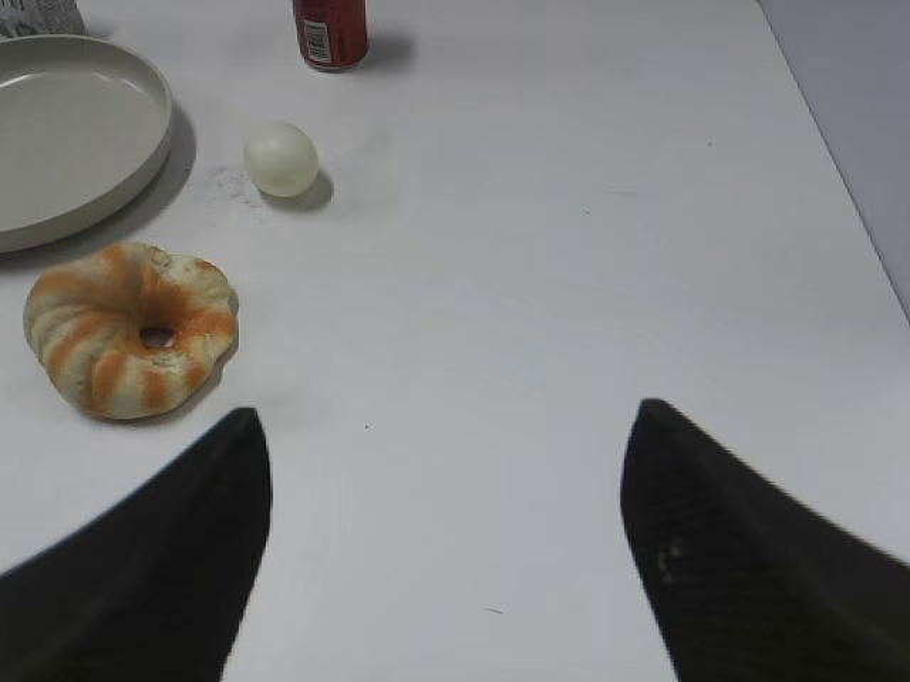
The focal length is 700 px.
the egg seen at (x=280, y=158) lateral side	left
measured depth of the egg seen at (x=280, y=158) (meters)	0.44
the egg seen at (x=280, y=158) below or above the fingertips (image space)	above
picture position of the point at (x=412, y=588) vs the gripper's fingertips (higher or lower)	lower
